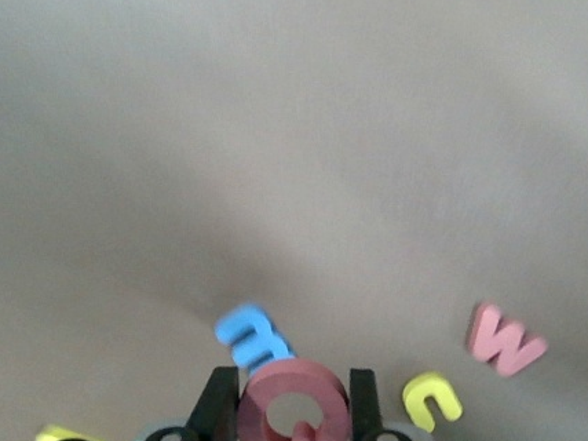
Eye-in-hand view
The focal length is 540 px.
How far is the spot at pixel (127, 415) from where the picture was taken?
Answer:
About 258 mm.
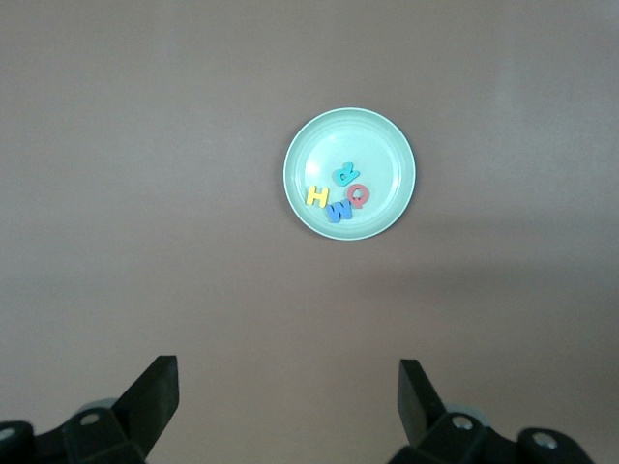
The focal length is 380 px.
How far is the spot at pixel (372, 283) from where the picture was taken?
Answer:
About 613 mm.
